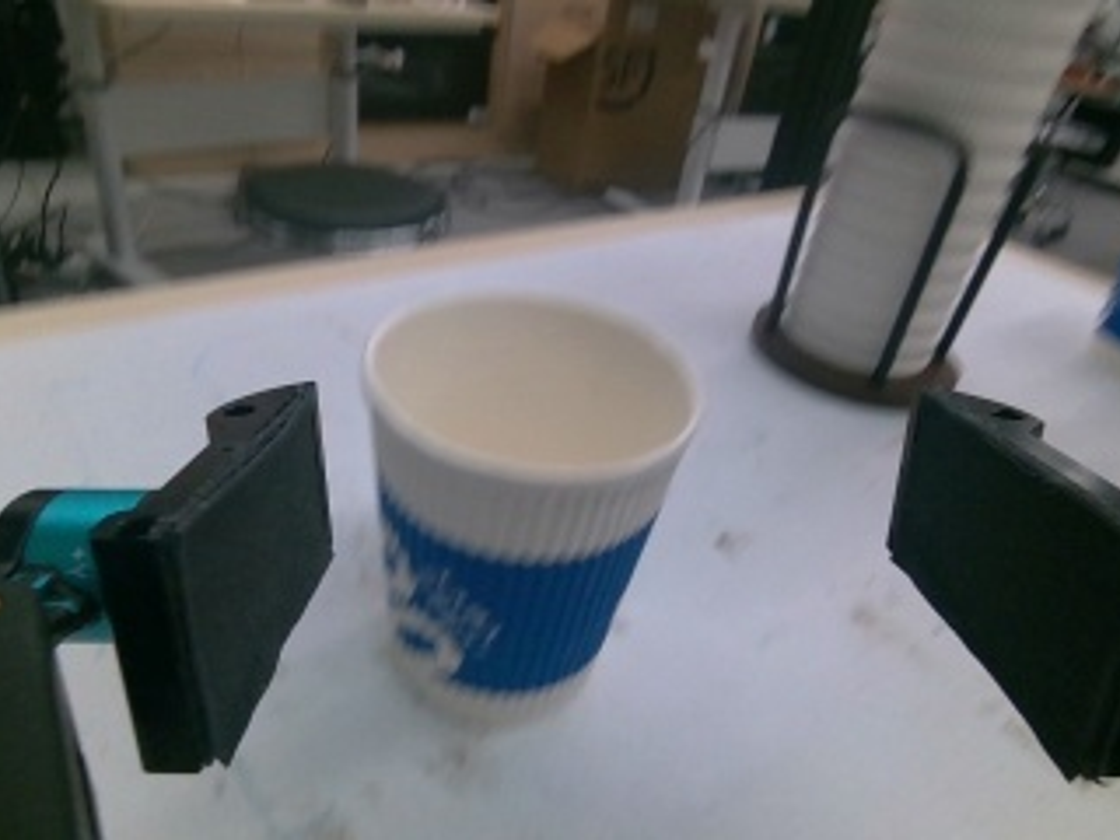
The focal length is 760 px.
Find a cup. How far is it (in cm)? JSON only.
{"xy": [530, 502], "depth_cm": 15.0}
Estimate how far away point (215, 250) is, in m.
1.904
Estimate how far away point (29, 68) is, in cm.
199.4
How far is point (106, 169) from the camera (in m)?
1.521
